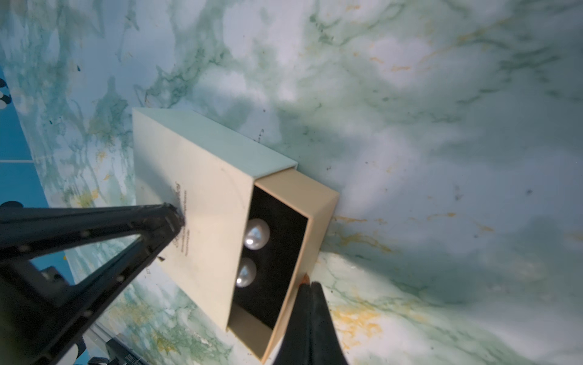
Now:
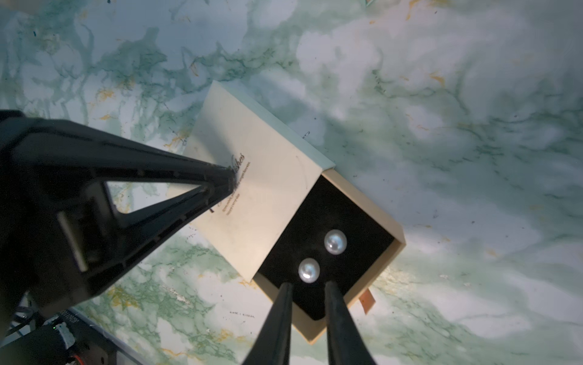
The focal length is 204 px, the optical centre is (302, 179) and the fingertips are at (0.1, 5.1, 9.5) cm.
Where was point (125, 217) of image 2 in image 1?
[67, 292]
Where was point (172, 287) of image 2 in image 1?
[195, 330]
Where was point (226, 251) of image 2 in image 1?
[197, 297]
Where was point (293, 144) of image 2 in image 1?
[217, 155]
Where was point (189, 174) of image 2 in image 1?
[105, 229]
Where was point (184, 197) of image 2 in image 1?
[124, 252]
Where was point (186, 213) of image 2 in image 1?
[122, 273]
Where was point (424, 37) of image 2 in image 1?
out of view
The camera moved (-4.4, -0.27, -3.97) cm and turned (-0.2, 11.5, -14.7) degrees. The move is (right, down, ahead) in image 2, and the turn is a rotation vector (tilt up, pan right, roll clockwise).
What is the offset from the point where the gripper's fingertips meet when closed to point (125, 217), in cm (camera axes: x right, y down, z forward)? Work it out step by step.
Match in image 1: (67, 292)
Lens distortion: small
Corrected for the turn = (67, 292) rotated by (0.2, -11.5, 14.7) degrees = (-92, 239)
Disparity in x = -92 - 125 = -217 px
Pixels from centre = -92 - 302 = -394 px
Depth = (focal length * move right - pixels from centre * move ahead) / disparity = (204 * (-4.4) - (-394) * (-3.97)) / (-217) = (-897.6 - 1564.18) / (-217) = -2461.78 / (-217) = 11.3 cm
Right of the camera = (x - centre x) * depth / focal length = (125 - 302) * 11.3 / 204 = -9.8 cm
Down from the camera = (y - centre y) * depth / focal length = (217 - 179) * 11.3 / 204 = 2.1 cm
From the fingertips = (right, down, depth) - fingertips = (-9.8, 2.1, 11.3) - (0.1, 5.1, 9.5) = (-9.9, -3.0, 1.8) cm
Between the fingers? no
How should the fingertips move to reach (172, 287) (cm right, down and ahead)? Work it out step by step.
Match in image 1: (195, 330)
Lens distortion: small
Corrected for the turn = (195, 330) rotated by (0.2, -11.5, 14.7) degrees = (93, 311)
Disparity in x = 93 - 172 = -79 px
Pixels from centre = 93 - 302 = -209 px
Depth = (focal length * move right - pixels from centre * move ahead) / disparity = (204 * (-4.4) - (-209) * (-3.97)) / (-79) = (-897.6 - 829.73) / (-79) = -1727.33 / (-79) = 21.9 cm
Right of the camera ~ -14.0 cm
Down from the camera ~ 10.9 cm
From the fingertips = (right, down, depth) - fingertips = (-14.0, 10.9, 21.9) - (0.1, 5.1, 9.5) = (-14.1, 5.8, 12.4) cm
Between the fingers? no
